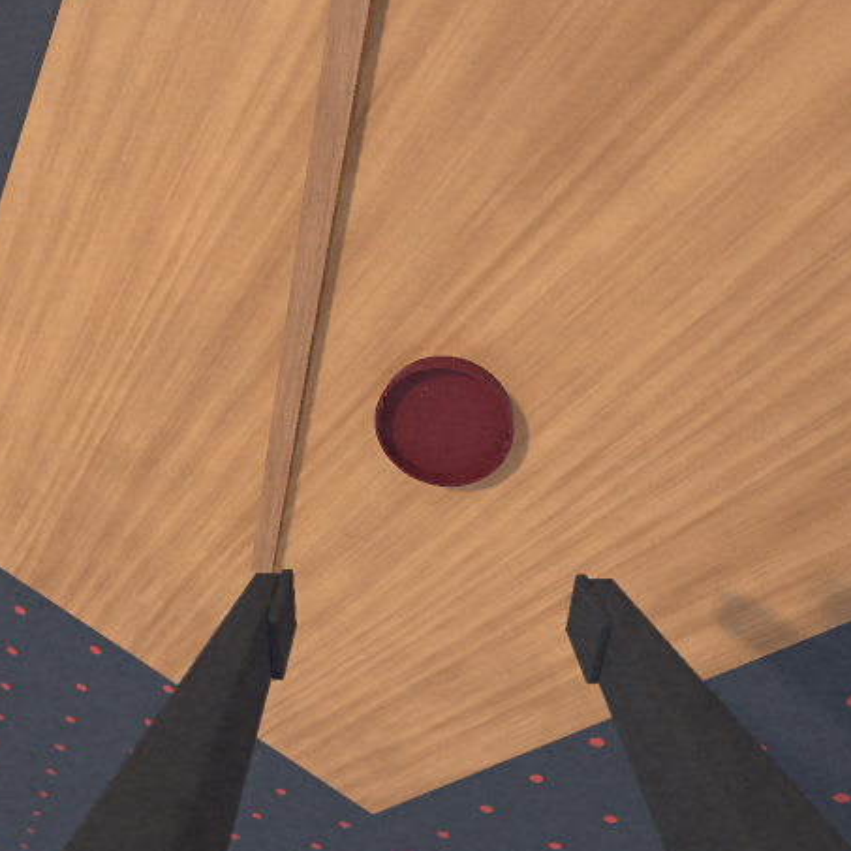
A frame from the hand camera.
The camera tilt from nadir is 31 deg.
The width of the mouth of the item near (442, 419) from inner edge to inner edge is 2.1 in.
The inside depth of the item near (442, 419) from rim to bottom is 0.3 in.
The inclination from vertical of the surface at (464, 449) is 90 deg.
